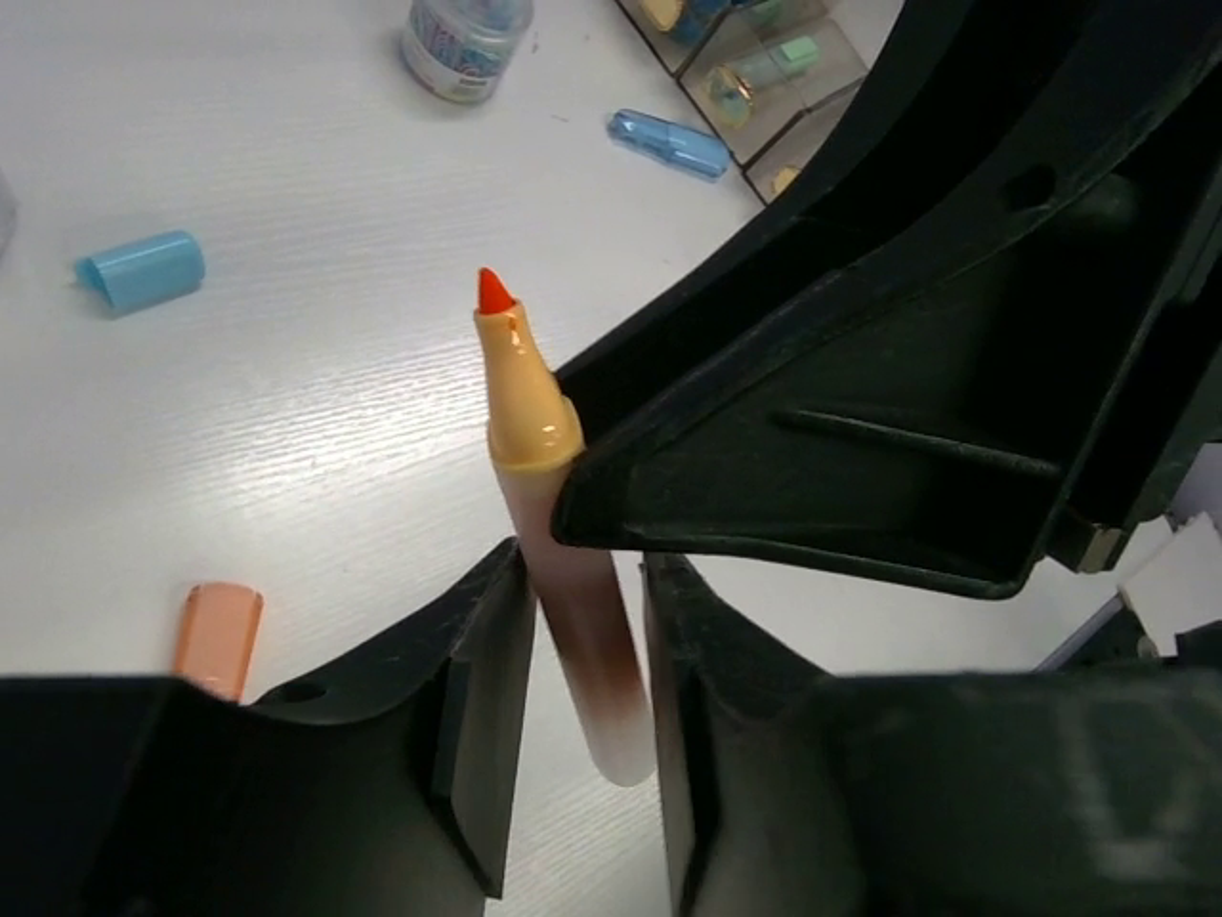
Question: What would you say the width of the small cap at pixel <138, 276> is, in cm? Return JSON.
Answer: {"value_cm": 2.5}

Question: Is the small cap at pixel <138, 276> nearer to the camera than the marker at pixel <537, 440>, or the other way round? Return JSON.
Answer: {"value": "marker"}

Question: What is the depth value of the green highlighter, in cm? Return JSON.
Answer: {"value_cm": 48.2}

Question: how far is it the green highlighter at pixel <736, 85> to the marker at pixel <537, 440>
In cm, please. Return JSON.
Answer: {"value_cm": 45.5}

